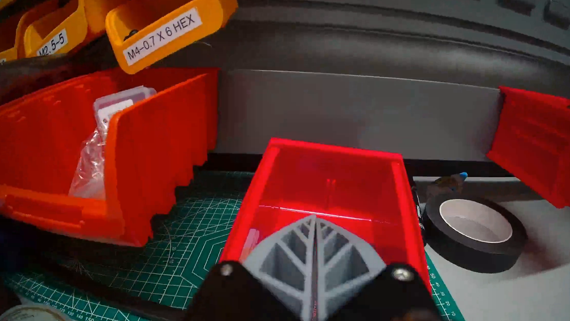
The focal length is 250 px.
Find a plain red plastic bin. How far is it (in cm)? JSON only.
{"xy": [358, 188], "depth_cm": 21.2}
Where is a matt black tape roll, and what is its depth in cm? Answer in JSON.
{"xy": [488, 247], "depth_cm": 21.1}
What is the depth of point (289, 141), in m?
0.20
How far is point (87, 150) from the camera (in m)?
0.14
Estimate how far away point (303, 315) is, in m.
0.07
